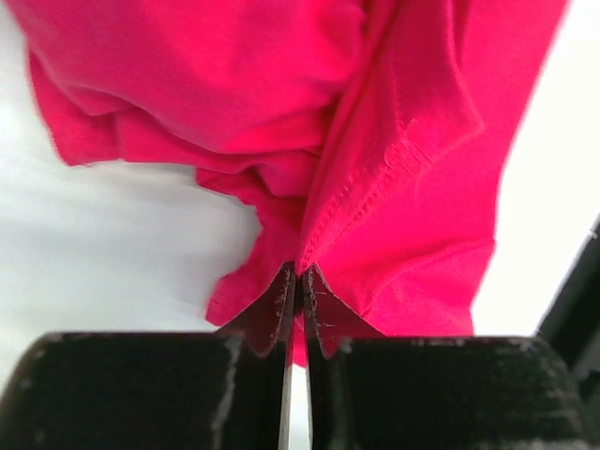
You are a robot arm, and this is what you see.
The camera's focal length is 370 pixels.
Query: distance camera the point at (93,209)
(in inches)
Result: 6.7 in.
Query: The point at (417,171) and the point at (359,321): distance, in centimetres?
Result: 6.1 cm.
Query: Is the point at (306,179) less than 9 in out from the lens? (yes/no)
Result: Yes.
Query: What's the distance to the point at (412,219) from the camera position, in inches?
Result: 6.4 in.
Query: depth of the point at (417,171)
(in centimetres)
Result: 12.4 cm.
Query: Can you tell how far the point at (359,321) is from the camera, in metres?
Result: 0.087 m.
